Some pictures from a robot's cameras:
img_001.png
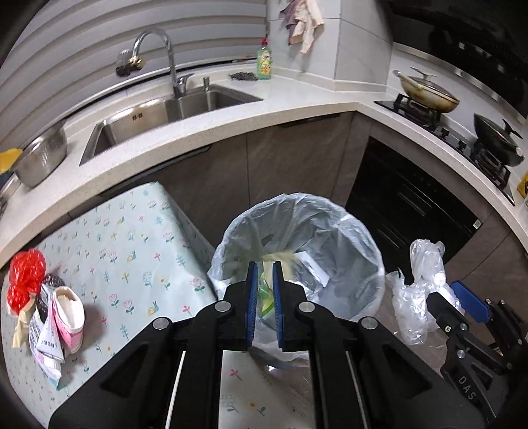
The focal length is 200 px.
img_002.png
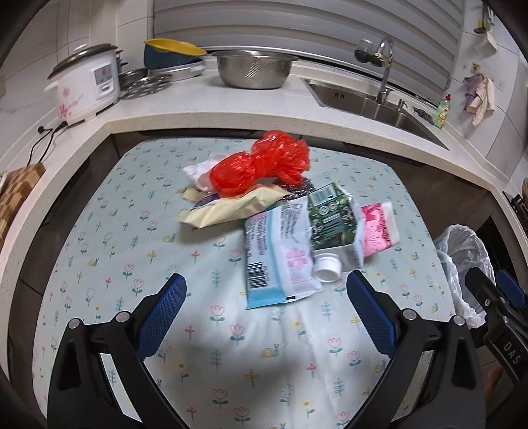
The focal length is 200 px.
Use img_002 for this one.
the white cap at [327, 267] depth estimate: 18.7 centimeters
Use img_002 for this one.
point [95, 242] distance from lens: 23.6 centimeters
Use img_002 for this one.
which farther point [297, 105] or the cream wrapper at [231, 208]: point [297, 105]
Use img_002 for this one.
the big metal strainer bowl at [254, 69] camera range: 46.4 centimeters
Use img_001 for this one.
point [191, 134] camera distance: 40.0 centimeters
